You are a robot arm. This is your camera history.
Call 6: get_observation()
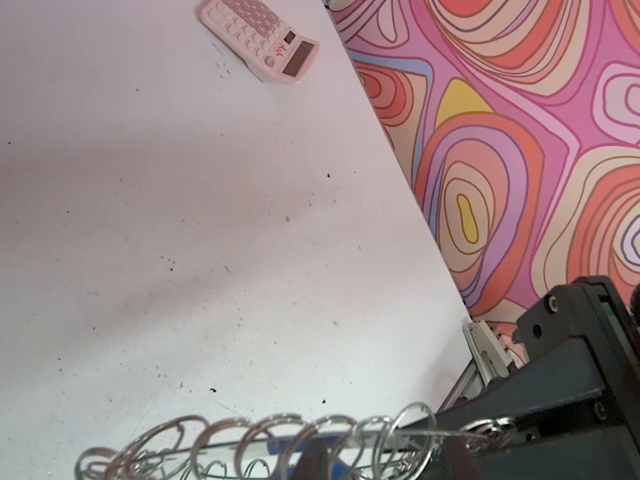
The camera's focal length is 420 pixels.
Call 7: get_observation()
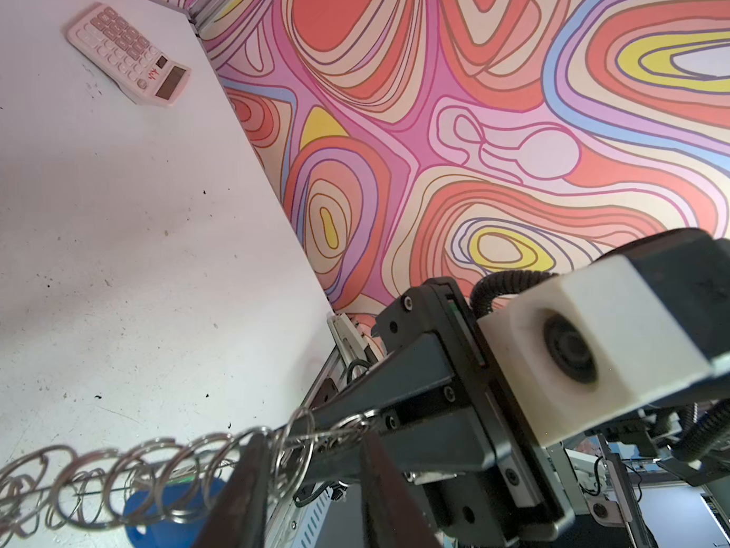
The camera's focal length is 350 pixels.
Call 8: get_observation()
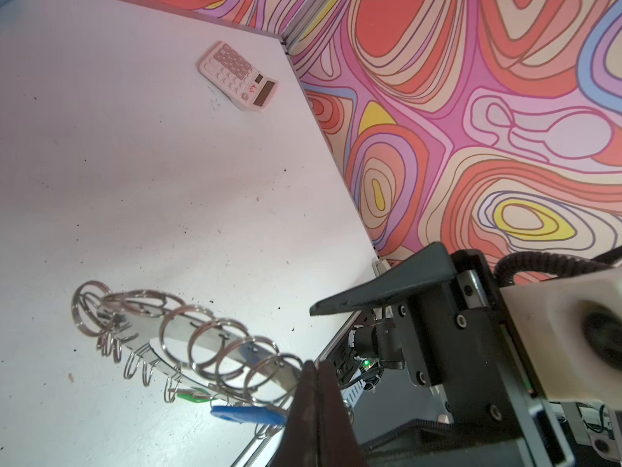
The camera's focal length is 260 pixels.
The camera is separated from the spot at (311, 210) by 64 cm.
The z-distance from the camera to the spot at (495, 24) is 51 cm.
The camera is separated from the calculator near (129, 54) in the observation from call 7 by 46 cm.
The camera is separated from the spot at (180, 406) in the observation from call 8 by 36 cm.
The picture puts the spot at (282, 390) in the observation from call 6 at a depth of 45 cm.
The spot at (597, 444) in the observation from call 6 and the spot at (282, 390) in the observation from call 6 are 36 cm apart.
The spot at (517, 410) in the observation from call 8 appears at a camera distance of 11 cm.
